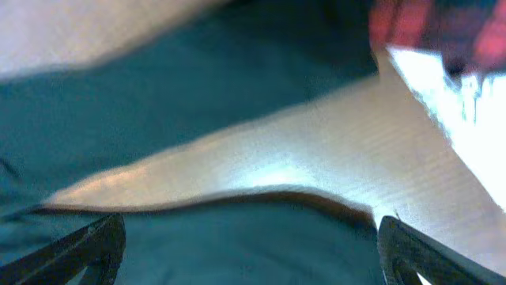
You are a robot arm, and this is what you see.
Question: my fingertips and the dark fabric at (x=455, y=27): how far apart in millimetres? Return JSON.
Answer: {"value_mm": 130}

